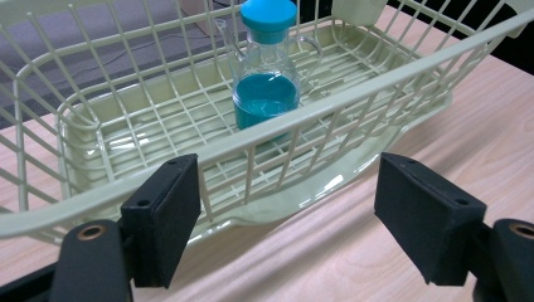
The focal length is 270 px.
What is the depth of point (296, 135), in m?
0.159
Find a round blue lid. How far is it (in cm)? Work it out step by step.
Location: (267, 15)
Endpoints: (243, 22), (294, 22)
Size in the image = 294 - 243 = 51 px
True size ≈ 3.6 cm
Distance = focal length × true size / size in the image = 270 × 3.6 / 51 = 19.1 cm
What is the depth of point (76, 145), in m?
0.253
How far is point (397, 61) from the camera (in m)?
0.351
